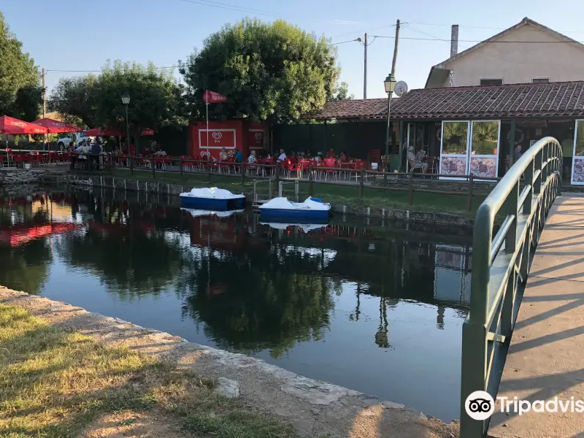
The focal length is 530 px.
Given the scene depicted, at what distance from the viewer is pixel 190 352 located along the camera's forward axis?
17.6 feet

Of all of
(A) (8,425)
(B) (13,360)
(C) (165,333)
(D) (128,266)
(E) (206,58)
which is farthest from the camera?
(E) (206,58)

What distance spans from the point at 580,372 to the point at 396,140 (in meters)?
21.0

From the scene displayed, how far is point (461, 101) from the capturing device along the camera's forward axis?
19.3 m

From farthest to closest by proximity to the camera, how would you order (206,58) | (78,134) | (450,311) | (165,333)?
(78,134) → (206,58) → (450,311) → (165,333)

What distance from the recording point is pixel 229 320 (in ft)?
26.3

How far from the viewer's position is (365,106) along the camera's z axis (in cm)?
2303

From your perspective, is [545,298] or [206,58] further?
[206,58]

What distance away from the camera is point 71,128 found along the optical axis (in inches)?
1119

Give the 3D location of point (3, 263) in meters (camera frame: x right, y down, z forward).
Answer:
(-6.20, 0.95, 11.43)

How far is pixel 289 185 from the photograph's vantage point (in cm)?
2044

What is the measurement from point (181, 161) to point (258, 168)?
143 inches

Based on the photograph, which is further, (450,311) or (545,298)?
(450,311)

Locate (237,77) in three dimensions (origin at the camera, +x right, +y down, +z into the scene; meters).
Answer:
(-2.43, -6.35, 23.64)

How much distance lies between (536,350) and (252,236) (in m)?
11.8

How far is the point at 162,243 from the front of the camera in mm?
13745

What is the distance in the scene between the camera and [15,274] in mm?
10506

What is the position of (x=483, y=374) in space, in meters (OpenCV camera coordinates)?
(0.83, 0.68, 2.28)

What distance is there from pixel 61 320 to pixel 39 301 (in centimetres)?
116

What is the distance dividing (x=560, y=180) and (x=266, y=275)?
231 inches

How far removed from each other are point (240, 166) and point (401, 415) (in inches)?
738

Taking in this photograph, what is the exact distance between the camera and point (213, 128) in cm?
2658

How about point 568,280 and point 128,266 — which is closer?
point 568,280
